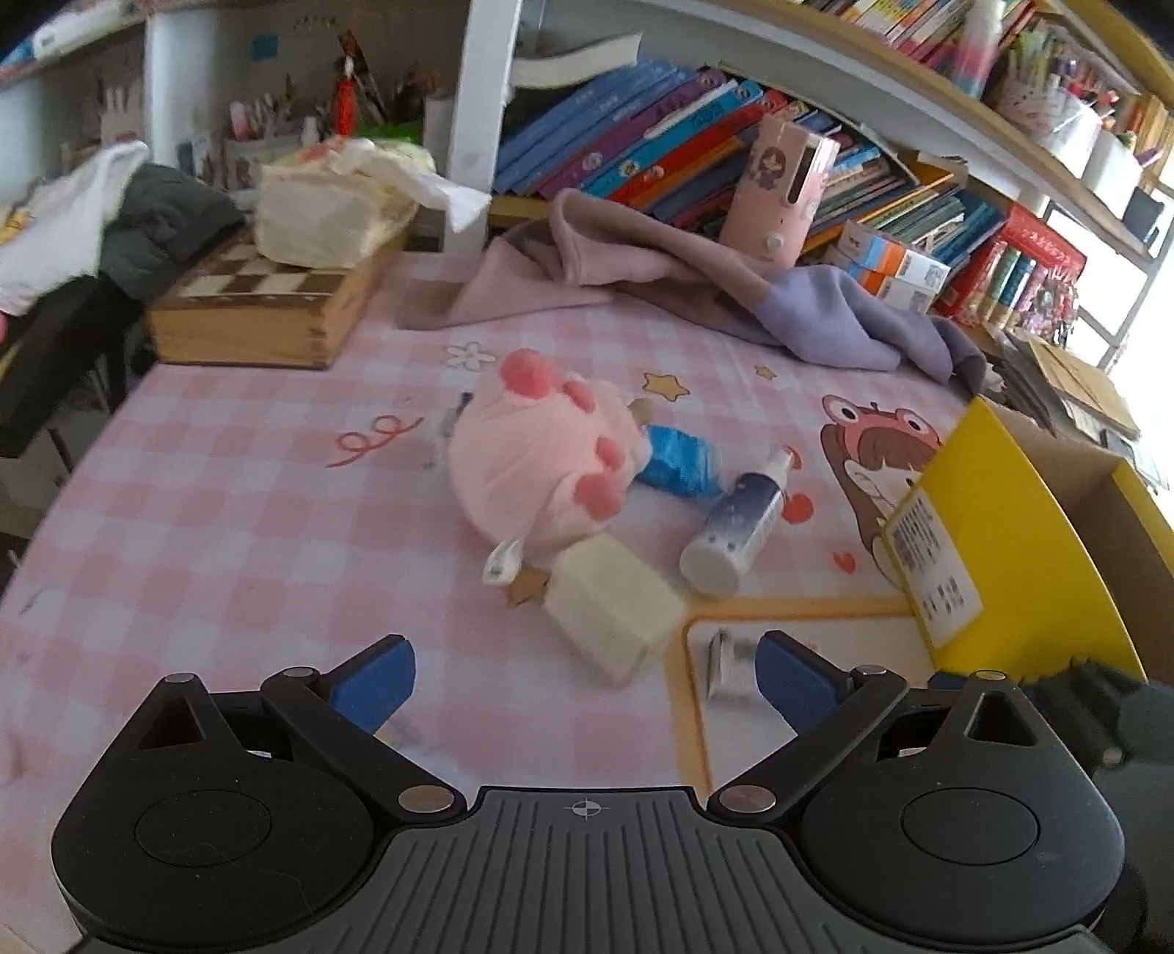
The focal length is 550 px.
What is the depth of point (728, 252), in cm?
43.1
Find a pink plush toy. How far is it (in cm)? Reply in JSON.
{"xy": [537, 462], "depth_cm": 22.2}
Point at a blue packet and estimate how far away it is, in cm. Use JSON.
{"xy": [679, 459], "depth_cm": 30.7}
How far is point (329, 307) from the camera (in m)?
0.309
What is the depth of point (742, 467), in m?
0.348
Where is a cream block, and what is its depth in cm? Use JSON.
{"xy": [612, 613], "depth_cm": 20.9}
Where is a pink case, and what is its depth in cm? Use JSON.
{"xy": [778, 191], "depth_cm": 44.5}
